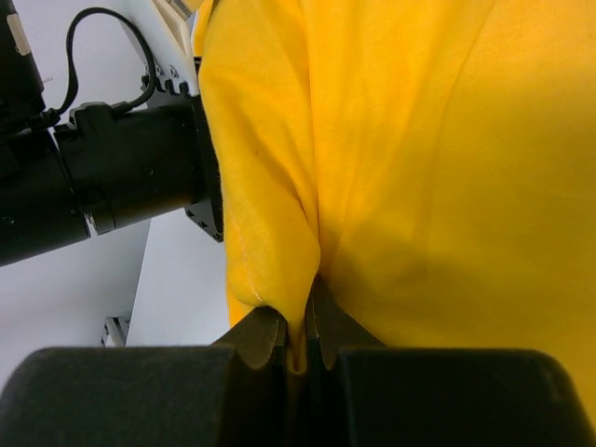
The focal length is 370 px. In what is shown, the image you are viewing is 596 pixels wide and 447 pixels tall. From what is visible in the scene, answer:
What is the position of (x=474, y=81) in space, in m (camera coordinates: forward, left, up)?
(0.122, -0.058, 0.048)

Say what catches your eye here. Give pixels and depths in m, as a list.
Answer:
- pillowcase (419, 168): 0.137 m

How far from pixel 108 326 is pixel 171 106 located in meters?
0.565

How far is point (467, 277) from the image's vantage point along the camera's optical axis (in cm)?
13.2

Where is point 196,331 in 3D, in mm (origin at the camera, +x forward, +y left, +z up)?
(398, 115, -115)

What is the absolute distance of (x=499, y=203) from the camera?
0.124 meters

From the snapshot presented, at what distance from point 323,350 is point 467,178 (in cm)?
8.8

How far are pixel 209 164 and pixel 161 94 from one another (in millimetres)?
53

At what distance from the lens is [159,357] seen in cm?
3.3

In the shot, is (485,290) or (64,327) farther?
(64,327)

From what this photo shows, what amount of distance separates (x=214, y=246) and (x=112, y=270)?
1.130ft

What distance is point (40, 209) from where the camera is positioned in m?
0.151

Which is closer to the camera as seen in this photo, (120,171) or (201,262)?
(120,171)

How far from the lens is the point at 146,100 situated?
0.196 meters

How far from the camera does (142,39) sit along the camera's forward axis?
0.189 m

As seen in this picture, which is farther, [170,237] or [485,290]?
[170,237]

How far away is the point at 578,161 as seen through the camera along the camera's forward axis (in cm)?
11.0

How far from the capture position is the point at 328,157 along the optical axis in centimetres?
13.6
